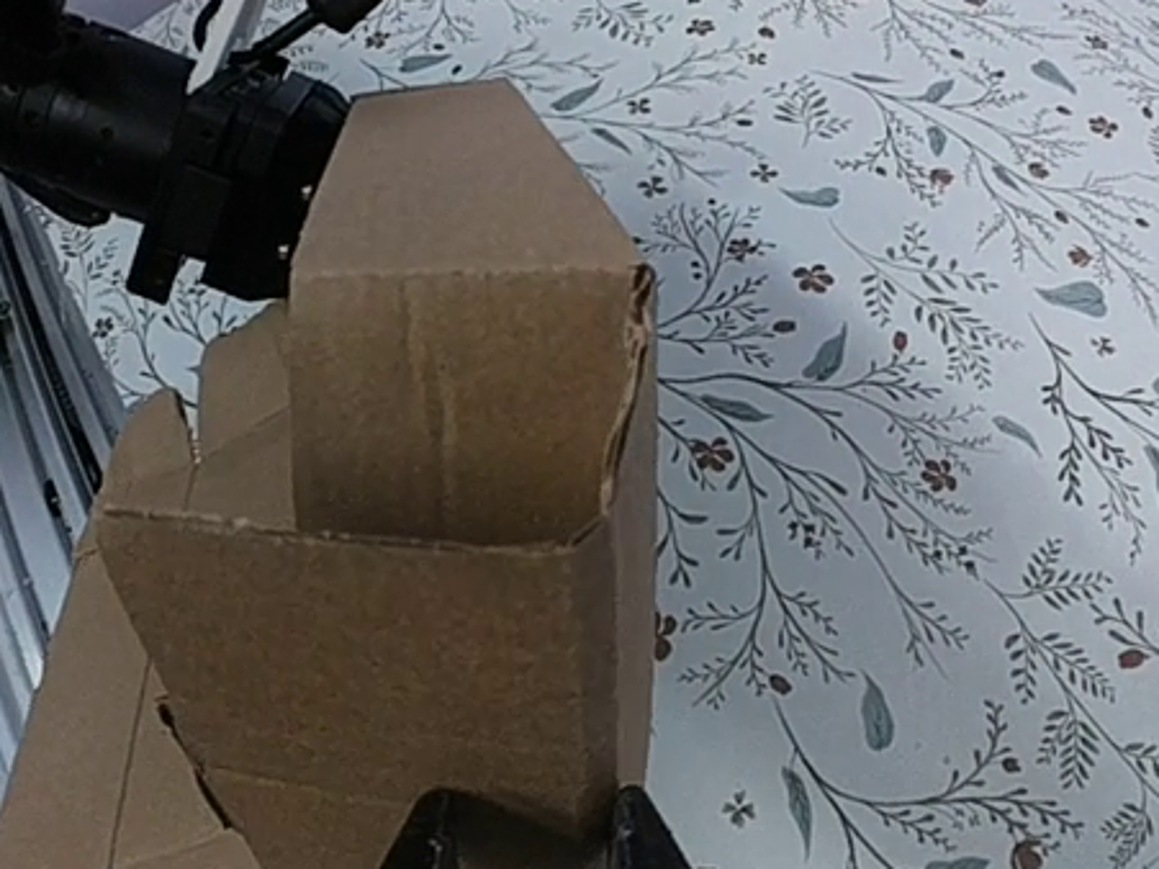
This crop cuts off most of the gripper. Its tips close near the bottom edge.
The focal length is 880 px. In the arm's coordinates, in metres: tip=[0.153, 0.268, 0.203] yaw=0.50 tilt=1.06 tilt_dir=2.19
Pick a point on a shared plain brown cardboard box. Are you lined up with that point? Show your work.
Shared plain brown cardboard box: pixel (379, 590)
Spot straight below the gripper: (527, 824)
Gap right in the picture ≈ -0.007 m
Gap up in the picture ≈ 0.020 m
Picture right, in the arm's axes = (cos(yaw), sin(yaw)) = (cos(0.50), sin(0.50)) = (0.878, 0.479)
Picture up, in the arm's axes = (-sin(yaw), cos(yaw)) = (-0.479, 0.878)
Move = gap right × picture right + gap up × picture up = -0.007 × (0.878, 0.479) + 0.020 × (-0.479, 0.878) = (-0.016, 0.014) m
New position = tip + move = (0.153, 0.268) + (-0.016, 0.014) = (0.137, 0.282) m
Length of the move = √((-0.016)² + 0.014²) = 0.021 m
Lined up (within 0.02 m)? 0.021 ≥ 0.02, so no
